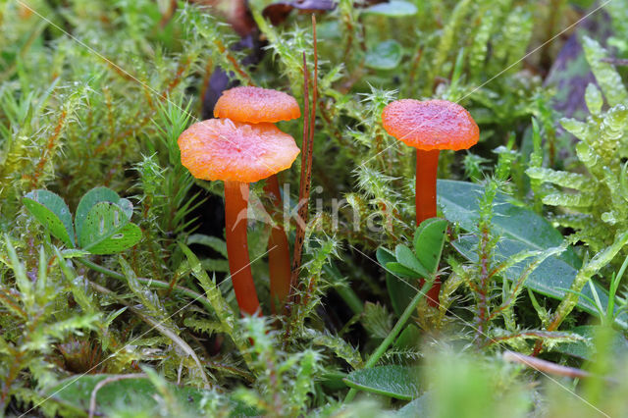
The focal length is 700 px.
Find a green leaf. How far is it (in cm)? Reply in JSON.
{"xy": [517, 240], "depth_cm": 11.0}
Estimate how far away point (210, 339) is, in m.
0.111
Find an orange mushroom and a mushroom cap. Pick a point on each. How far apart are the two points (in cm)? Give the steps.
Orange mushroom: at (257, 114), depth ≈ 10.1 cm
Mushroom cap: at (235, 150), depth ≈ 9.5 cm
Gap in the image plane ≈ 0.6 cm
Depth gap = 10.1 - 9.5 = 0.6 cm
Total distance = √(gap in the image plane² + depth gap²) = √(0.6² + 0.6²) = 0.8 cm
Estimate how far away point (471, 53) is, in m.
0.147
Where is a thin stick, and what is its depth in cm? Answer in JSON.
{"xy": [310, 141], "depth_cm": 10.4}
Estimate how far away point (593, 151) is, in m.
0.112
